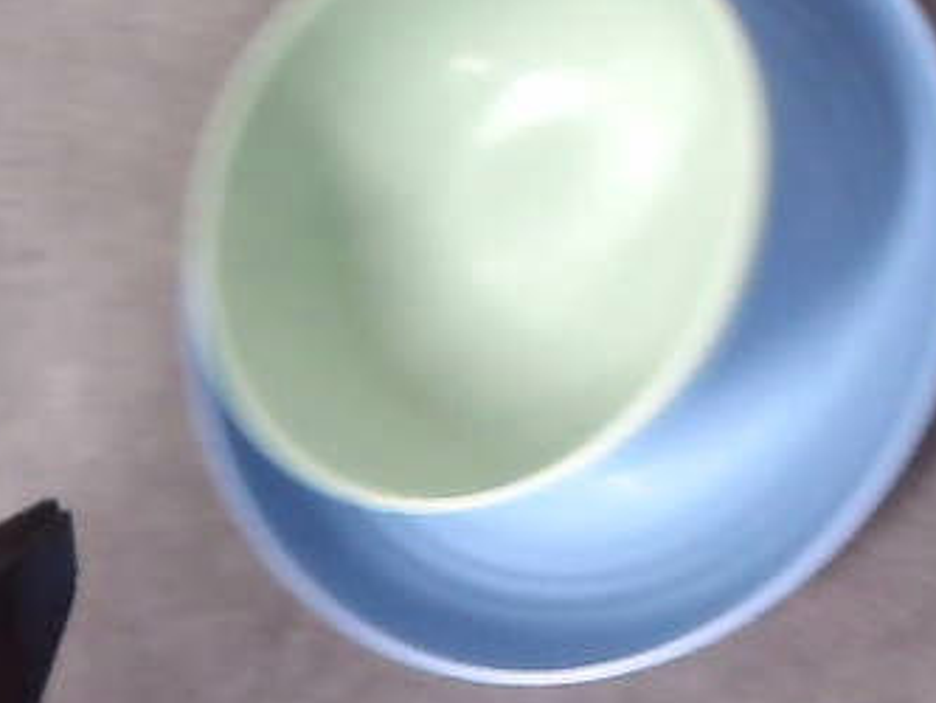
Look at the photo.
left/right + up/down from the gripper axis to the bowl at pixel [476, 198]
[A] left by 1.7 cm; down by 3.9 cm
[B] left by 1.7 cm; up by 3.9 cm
[A]
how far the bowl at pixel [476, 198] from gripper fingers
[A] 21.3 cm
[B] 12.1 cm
[A]
